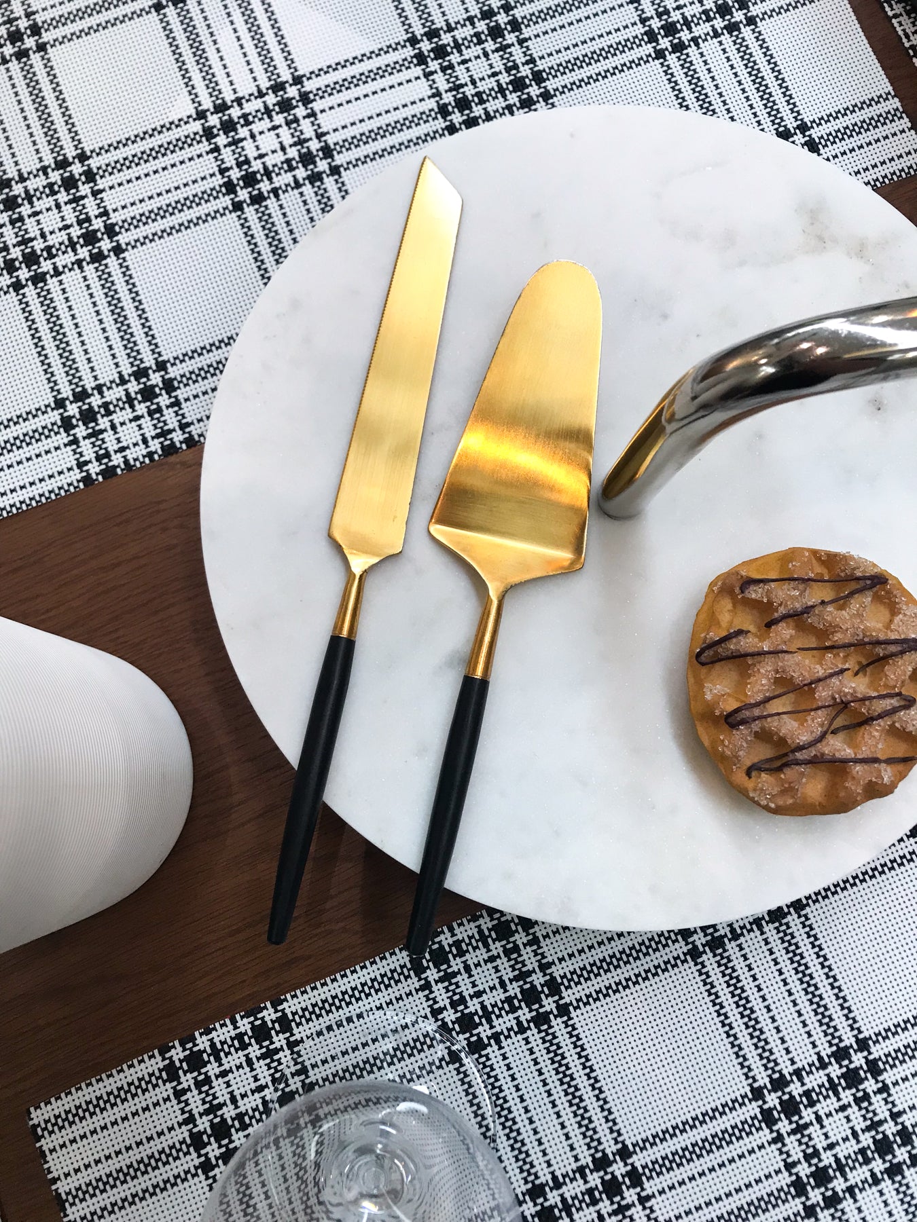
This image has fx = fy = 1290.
the black tapered server handle at pixel (310,783) width across:
11 mm
viewer distance to the black tapered server handle at pixel (310,783):
477 mm
the black tapered server handle at pixel (310,783) long side:
117 mm
width of the gold ferrule on handle at pixel (486,641) in scene:
8 mm
